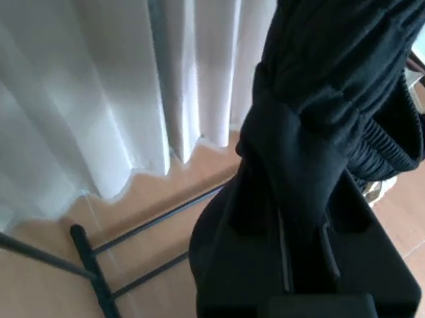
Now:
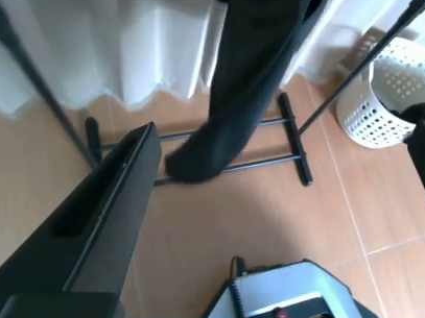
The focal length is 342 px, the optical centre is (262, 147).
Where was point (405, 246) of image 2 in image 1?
[418, 252]
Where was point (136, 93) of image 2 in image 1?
[112, 186]
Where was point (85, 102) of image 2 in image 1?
[63, 210]
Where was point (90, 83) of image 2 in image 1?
[63, 192]
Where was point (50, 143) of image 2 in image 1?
[40, 264]
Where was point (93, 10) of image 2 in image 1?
[46, 132]
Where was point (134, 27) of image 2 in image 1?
[91, 133]
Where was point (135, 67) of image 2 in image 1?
[103, 165]
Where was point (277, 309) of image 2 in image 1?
out of view
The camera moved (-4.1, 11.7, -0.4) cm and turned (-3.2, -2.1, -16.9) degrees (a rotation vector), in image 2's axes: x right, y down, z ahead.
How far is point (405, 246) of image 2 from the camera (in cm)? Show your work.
Same point in image 1: (418, 252)
Lens distortion: small
With the camera's turn undone = (418, 252) rotated by (3.2, 2.1, 16.9) degrees = (395, 275)
Disparity in y = 275 - 246 = 29 px
Pixels from centre = 275 - 147 = 128 px
Depth = (focal length * move down - pixels from centre * move ahead) / disparity = (342 * 11.7 - 128 * (-0.4)) / 29 = (4001.4 - (-51.2)) / 29 = 4052.6 / 29 = 139.7 cm
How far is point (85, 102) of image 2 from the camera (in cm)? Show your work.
Same point in image 1: (63, 210)
Lens distortion: small
With the camera's turn undone = (63, 210) rotated by (3.2, 2.1, 16.9) degrees = (73, 133)
Disparity in y = 133 - 102 = 31 px
Pixels from centre = 133 - 147 = -14 px
Depth = (focal length * move down - pixels from centre * move ahead) / disparity = (342 * 11.7 - (-14) * (-0.4)) / 31 = (4001.4 - 5.6) / 31 = 3995.8 / 31 = 128.9 cm
